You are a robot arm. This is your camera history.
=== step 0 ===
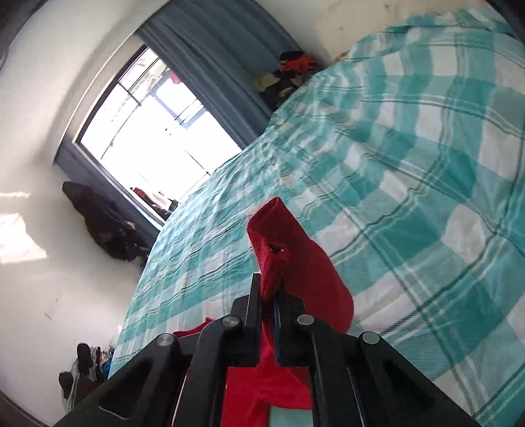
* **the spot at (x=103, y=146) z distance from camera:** 2.62 m
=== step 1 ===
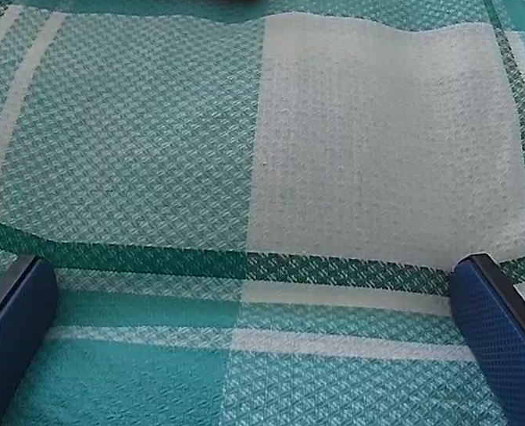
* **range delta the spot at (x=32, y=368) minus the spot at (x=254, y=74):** -0.04 m
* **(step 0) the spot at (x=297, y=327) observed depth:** 0.07 m
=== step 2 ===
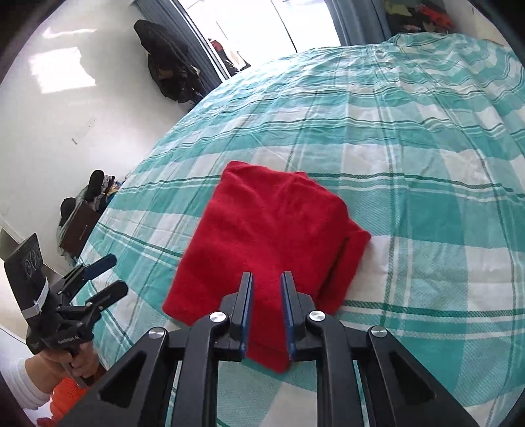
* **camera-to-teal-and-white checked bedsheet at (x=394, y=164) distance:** 0.24 m
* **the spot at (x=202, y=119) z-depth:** 0.72 m
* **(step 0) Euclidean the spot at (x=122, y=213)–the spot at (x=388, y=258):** 2.91 m
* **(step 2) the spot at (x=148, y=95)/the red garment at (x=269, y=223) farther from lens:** the spot at (x=148, y=95)
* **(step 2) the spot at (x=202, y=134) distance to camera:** 0.58 m
